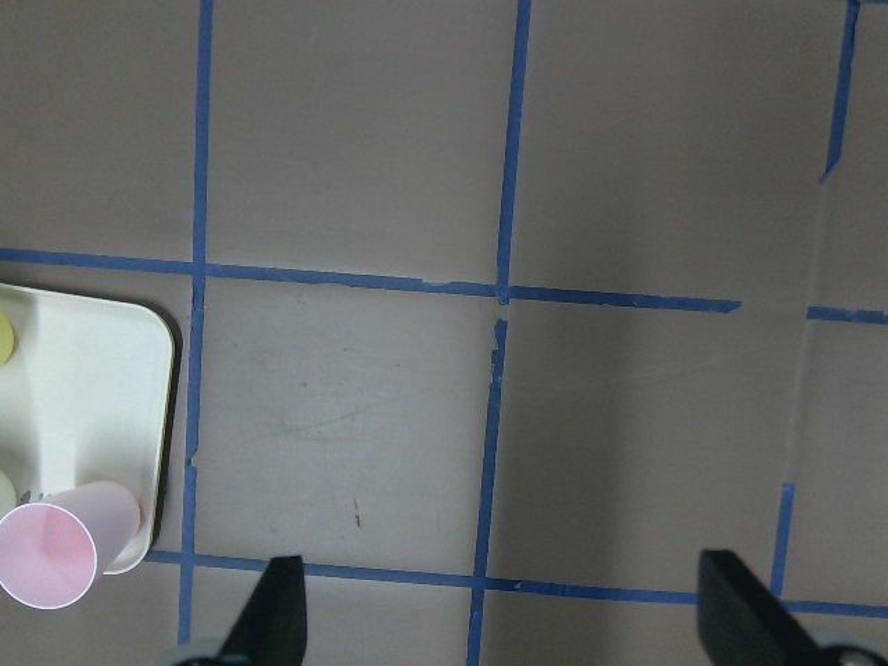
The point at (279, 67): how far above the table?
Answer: Measured up from the table, the point at (279, 67) is at 0.0cm.
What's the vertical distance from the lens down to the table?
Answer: The lens's height over the table is 50.8cm.
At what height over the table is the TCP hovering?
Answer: The tool tip's height over the table is 35.4cm.
